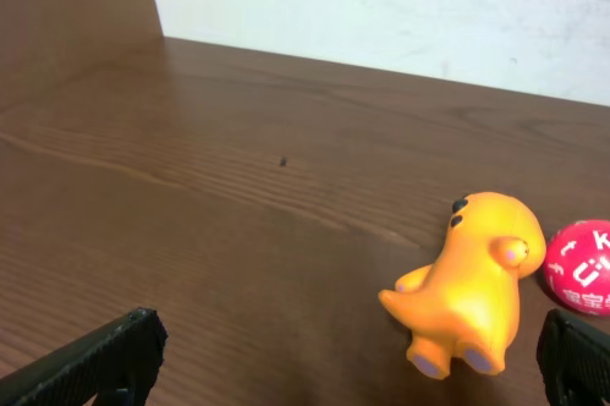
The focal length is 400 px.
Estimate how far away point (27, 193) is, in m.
0.36
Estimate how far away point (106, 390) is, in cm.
8.2
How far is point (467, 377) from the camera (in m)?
0.24
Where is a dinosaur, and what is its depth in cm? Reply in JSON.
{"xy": [470, 280], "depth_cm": 21.9}
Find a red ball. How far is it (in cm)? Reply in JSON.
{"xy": [597, 267], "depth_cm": 24.5}
